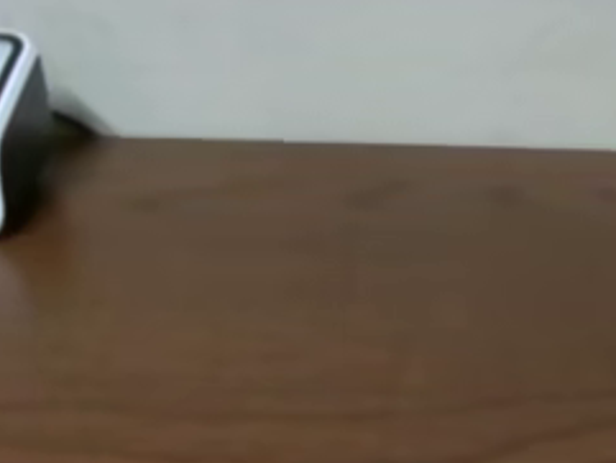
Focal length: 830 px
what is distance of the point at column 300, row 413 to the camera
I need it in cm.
Roughly 35.5 cm

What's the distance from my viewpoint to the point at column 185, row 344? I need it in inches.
Roughly 15.8 in

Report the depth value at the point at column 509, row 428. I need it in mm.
Roughly 337 mm

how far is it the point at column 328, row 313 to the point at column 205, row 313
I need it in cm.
Roughly 6.0 cm

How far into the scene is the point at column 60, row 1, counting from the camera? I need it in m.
Roughly 0.570 m

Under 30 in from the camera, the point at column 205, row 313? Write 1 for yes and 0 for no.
1

